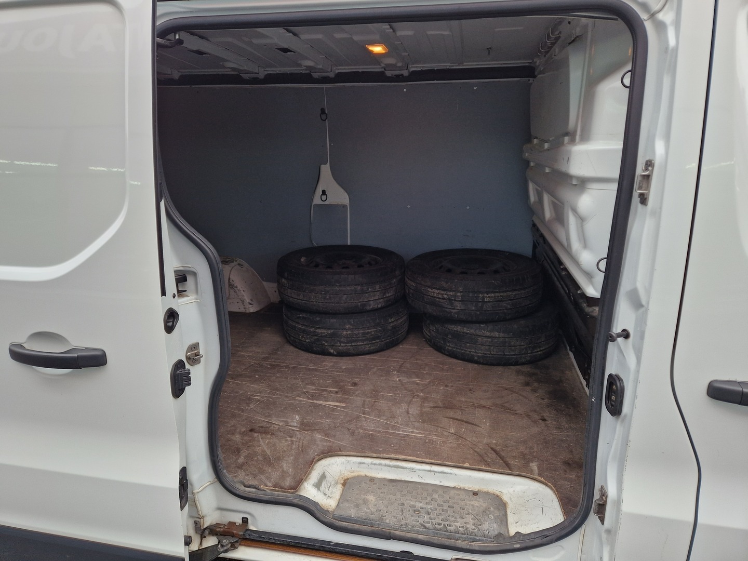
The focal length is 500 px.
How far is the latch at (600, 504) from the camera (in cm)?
119.1
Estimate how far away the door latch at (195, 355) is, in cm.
127.2
